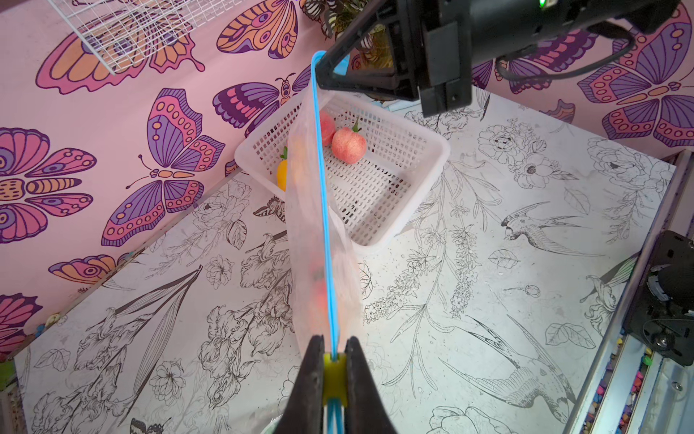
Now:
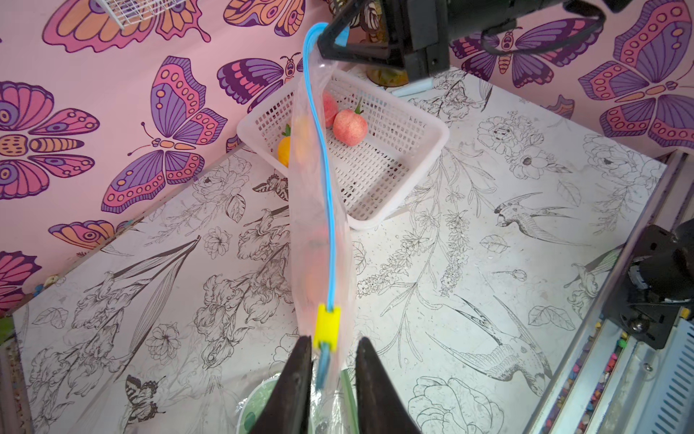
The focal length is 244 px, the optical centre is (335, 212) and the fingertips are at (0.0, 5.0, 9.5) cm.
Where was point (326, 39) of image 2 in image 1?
[325, 69]
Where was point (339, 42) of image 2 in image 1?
[339, 71]
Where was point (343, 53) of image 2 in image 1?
[343, 83]
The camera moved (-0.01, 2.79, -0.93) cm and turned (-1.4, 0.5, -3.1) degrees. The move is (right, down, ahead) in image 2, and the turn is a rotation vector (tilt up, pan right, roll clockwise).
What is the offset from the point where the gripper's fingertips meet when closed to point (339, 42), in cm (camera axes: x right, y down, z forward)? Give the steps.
In image 1: (339, 71)
Lens distortion: small, but non-square pixels can throw off triangulation
Estimated depth ≈ 20.8 cm
Right of the camera ≈ 0.3 cm
Down from the camera ≈ -13.6 cm
From the fingertips = (right, down, depth) - fingertips = (0.3, -13.6, 20.8) - (0.0, 5.0, 9.5) = (0.3, -18.6, 11.3) cm
Between the fingers? no
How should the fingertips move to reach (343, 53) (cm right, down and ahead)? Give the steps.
In image 1: (343, 83)
Lens distortion: small, but non-square pixels can throw off triangulation
Estimated depth ≈ 20.9 cm
Right of the camera ≈ 0.7 cm
Down from the camera ≈ -12.8 cm
From the fingertips = (right, down, depth) - fingertips = (0.7, -12.8, 20.9) - (0.0, 5.0, 9.5) = (0.7, -17.8, 11.4) cm
Between the fingers? no
